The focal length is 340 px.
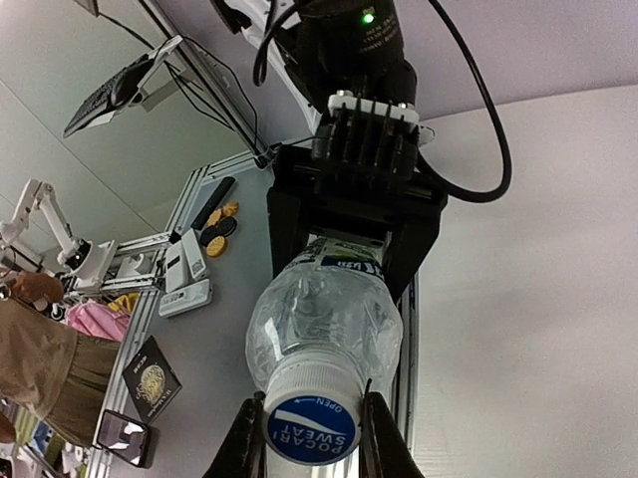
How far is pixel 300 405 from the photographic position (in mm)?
84

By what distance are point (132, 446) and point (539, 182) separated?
2.611 ft

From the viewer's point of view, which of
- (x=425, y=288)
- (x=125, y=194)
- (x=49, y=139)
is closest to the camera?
(x=425, y=288)

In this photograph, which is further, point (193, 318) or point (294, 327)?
point (193, 318)

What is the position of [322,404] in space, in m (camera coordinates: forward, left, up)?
(0.084, -0.003, -0.044)

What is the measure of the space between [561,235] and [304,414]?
451 mm

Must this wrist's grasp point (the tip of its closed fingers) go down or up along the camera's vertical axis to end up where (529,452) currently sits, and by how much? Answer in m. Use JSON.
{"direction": "down", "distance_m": 0.171}

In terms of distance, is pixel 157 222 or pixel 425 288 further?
pixel 157 222

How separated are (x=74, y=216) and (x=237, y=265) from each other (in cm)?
177.2

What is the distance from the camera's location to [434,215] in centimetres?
17.5

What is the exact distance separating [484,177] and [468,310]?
0.744 feet

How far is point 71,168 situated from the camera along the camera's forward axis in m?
1.46

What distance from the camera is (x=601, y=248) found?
1.106 ft

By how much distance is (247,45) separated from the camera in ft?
1.85

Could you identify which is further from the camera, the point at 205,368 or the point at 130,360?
the point at 130,360

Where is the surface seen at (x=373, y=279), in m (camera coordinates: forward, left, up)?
(0.146, -0.027, -0.017)

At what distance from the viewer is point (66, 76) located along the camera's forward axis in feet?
3.32

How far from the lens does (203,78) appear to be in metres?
0.61

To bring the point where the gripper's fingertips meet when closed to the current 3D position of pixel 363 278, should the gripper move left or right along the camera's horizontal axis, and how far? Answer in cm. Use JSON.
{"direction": "right", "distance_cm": 2.3}

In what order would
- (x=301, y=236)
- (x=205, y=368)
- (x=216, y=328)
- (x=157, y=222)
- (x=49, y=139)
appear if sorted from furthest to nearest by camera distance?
(x=157, y=222), (x=49, y=139), (x=216, y=328), (x=205, y=368), (x=301, y=236)

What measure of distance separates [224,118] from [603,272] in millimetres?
729

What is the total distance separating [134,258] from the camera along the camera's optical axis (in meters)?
0.80

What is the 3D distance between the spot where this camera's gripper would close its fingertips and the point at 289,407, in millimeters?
13

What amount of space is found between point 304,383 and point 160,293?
684mm

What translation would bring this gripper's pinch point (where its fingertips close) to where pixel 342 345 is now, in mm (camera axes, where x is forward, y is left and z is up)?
(27, -12, 14)

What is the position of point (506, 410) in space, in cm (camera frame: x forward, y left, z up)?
(30.0, -21.2, -18.7)

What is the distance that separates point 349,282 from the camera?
140 mm
